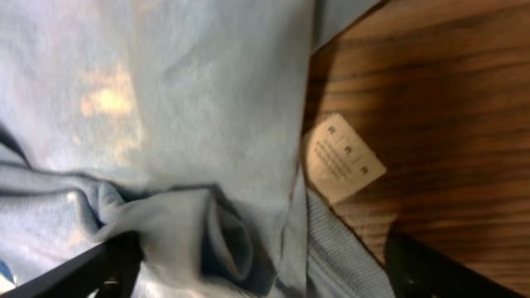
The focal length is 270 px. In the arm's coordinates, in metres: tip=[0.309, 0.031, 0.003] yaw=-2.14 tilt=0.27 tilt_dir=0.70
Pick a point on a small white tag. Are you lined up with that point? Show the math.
Small white tag: at (343, 165)
Spot straight below the gripper: (265, 238)
Offset right in the picture ≈ 0.025 m
Offset up in the picture ≈ 0.028 m
Picture right, in the arm's axes = (cos(yaw), sin(yaw)) = (cos(-2.14), sin(-2.14)) = (-0.539, -0.842)
Picture up, in the arm's axes = (-sin(yaw), cos(yaw)) = (0.842, -0.539)
Move = offset right × picture right + offset up × picture up = 0.025 × (-0.539, -0.842) + 0.028 × (0.842, -0.539) = (0.010, -0.036) m
New position = tip + move = (0.309, 0.031) + (0.010, -0.036) = (0.319, -0.005) m
Length of the move = √(0.010² + (-0.036)²) = 0.037 m
Lined up (within 0.02 m)? 0.037 ≥ 0.02, so no
